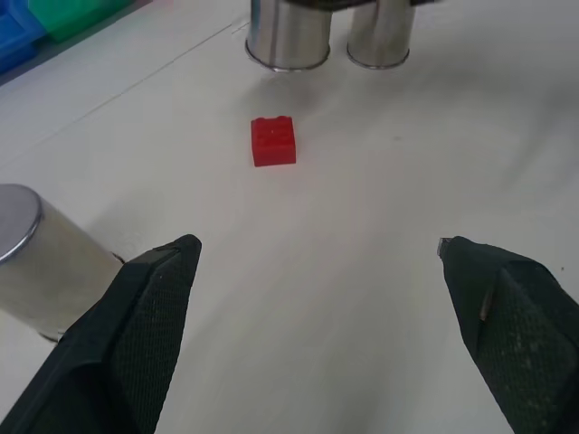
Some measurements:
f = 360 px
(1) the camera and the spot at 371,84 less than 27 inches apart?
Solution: Yes
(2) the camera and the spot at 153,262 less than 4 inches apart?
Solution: Yes
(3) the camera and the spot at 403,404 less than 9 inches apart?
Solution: Yes
